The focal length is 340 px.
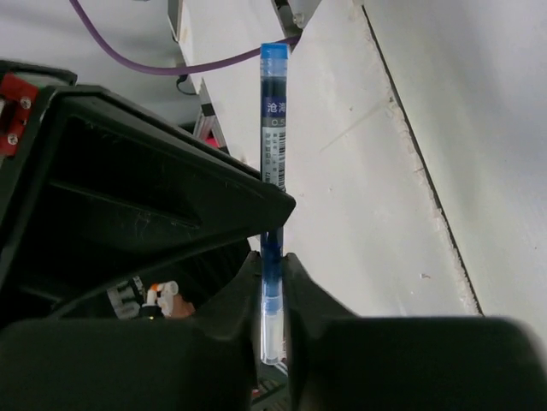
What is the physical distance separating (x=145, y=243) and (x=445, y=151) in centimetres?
23.7

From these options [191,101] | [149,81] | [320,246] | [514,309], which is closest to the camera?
[514,309]

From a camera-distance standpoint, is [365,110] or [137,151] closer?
[137,151]

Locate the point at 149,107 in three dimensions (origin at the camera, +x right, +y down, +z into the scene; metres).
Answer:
(-0.531, -0.415, 1.360)

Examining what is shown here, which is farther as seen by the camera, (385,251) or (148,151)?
(385,251)

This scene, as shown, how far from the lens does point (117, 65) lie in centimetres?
107.5

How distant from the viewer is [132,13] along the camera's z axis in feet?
2.95

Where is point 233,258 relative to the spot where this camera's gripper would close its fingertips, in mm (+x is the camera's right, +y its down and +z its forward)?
(-147, 136, 949)

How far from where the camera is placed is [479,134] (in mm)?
234

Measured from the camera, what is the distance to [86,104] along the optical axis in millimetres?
93

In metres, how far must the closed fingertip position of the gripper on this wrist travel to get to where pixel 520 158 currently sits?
0.18

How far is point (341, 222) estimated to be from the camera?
0.42 metres

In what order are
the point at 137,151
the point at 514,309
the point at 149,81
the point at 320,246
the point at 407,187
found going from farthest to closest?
the point at 149,81 > the point at 320,246 > the point at 407,187 > the point at 514,309 > the point at 137,151

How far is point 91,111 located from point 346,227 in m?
0.35

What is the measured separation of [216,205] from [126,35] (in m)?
1.07

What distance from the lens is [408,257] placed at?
330 mm

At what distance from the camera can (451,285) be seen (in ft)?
0.95

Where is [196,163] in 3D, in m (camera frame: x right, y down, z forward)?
(-0.028, -0.015, 0.113)

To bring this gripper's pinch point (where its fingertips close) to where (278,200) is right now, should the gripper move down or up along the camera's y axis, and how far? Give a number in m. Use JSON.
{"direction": "up", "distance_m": 0.025}

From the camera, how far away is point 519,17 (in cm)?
19.2

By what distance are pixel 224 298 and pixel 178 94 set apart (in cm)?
139.2

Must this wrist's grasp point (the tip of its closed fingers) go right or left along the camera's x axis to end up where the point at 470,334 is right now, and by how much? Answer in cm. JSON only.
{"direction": "right", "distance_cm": 2.2}

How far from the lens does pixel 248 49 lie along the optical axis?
0.52 metres

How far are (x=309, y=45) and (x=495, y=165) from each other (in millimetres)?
237

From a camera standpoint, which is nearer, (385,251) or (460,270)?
(460,270)

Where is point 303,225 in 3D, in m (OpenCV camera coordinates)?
(0.038, 0.025, 0.531)

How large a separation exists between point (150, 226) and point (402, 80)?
249 millimetres
